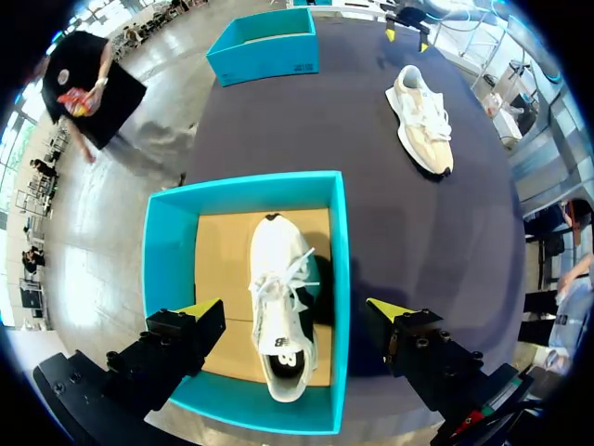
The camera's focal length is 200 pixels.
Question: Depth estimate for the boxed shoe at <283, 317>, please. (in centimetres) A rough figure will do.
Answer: It's roughly 24 centimeters from the lens.

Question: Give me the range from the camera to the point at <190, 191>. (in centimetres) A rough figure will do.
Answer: That's 25 centimeters.

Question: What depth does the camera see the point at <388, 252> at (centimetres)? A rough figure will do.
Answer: The point at <388, 252> sits about 33 centimeters away.

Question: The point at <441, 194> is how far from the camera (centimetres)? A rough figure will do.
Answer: I'd estimate 34 centimeters.

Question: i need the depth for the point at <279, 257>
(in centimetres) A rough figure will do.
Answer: Looks like 27 centimeters.

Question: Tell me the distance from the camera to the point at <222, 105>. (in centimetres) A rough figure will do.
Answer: Approximately 45 centimeters.

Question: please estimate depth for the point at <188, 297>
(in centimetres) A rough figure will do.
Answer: Somewhere near 34 centimeters.

